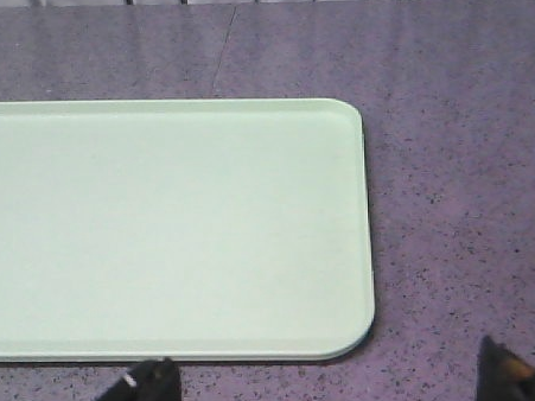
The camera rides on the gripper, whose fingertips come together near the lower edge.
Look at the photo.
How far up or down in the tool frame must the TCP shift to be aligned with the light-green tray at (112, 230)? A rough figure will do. 7 cm down
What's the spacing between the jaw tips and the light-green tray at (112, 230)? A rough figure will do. approximately 32 cm
